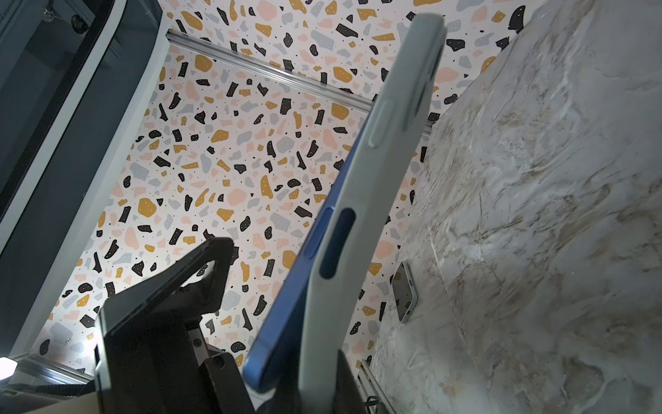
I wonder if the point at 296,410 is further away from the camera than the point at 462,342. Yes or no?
no
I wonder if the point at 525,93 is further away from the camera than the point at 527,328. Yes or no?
yes
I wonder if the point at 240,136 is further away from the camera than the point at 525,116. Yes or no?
yes
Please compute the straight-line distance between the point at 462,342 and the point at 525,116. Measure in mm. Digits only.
332
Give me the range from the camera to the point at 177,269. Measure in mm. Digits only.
133
